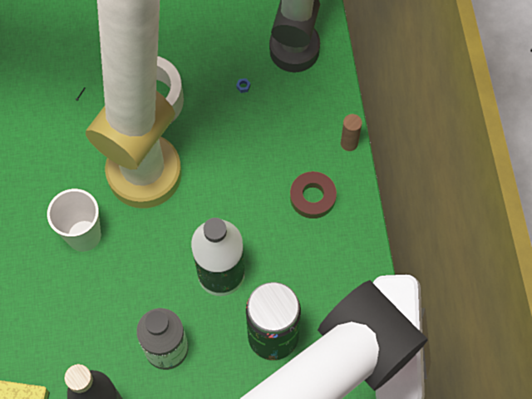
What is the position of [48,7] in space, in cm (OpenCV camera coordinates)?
(-35.5, -31.4, 168.6)

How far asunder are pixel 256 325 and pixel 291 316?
0.046 m

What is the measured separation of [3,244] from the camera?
1529mm

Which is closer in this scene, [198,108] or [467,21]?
[467,21]

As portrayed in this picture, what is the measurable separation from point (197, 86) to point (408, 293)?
0.578 metres

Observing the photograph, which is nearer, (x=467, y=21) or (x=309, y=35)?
(x=467, y=21)

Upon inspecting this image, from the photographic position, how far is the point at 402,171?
1.927 m

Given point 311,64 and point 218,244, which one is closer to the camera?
point 218,244

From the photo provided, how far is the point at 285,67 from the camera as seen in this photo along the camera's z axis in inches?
63.94

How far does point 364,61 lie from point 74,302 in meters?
0.979

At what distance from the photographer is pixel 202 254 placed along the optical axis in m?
1.371

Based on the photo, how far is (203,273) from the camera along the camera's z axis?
142.4 centimetres

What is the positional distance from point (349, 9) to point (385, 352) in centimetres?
144.1

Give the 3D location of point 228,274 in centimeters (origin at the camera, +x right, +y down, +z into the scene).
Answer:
(-5.2, 10.3, 141.5)

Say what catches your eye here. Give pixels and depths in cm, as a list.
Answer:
- bottle [162,338]: 135.3 cm
- cylinder [351,132]: 152.3 cm

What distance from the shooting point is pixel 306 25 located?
1530mm

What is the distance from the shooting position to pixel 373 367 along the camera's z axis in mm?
1023

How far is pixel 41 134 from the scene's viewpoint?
1.598 metres
